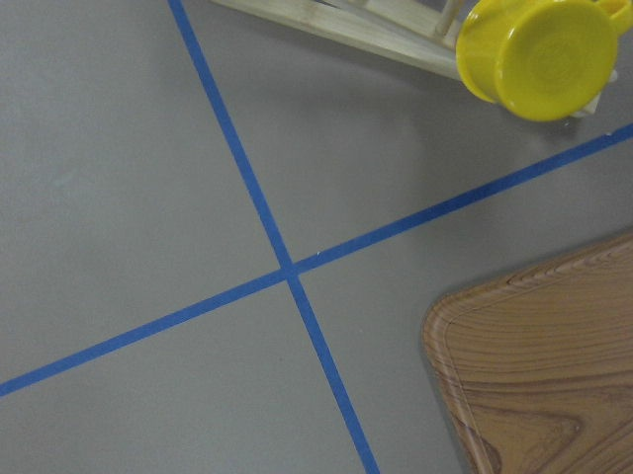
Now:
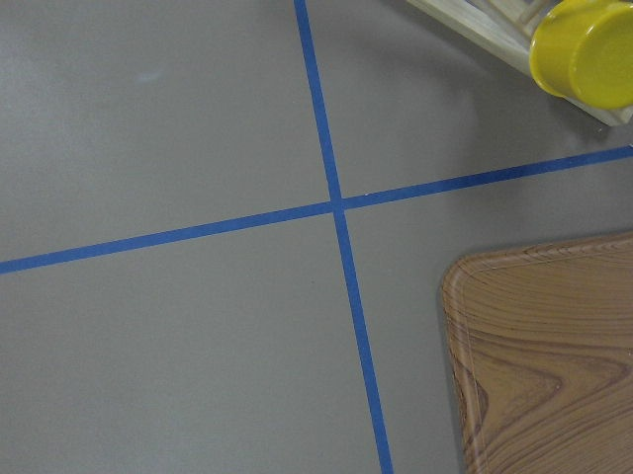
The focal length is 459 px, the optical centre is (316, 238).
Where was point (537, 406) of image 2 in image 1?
[558, 454]
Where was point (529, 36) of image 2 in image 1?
[452, 47]
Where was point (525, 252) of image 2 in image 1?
[507, 282]
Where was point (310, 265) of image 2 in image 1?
[274, 342]
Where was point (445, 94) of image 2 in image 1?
[381, 124]
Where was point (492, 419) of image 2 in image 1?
out of view
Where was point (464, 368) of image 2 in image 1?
[466, 427]
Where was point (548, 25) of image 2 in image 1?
[469, 31]
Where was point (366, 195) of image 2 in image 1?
[318, 253]
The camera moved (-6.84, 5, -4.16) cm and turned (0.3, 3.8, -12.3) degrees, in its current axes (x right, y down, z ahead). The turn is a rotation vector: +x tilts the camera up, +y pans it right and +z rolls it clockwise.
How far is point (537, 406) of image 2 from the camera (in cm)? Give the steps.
Match in image 1: (558, 454)
Lens distortion: small
Corrected for the turn = (558, 454) rotated by (-0.3, -3.8, 12.3) degrees = (471, 493)
Disparity in y = 493 - 406 = 87 px
Pixels from centre = 493 - 238 = 255 px
Depth = (focal length * move down - pixels from centre * move ahead) / disparity = (459 * 5 - 255 * (-4.16)) / 87 = (2295 - (-1060.8)) / 87 = 3355.8 / 87 = 38.6 cm
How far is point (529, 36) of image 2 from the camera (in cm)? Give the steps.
Match in image 1: (452, 47)
Lens distortion: small
Corrected for the turn = (452, 47) rotated by (-0.3, -3.8, 12.3) degrees = (456, 83)
Disparity in x = 456 - 529 = -73 px
Pixels from centre = 456 - 316 = 140 px
Depth = (focal length * move right - pixels from centre * move ahead) / disparity = (459 * (-6.84) - 140 * (-4.16)) / (-73) = (-3139.56 - (-582.4)) / (-73) = -2557.16 / (-73) = 35.0 cm
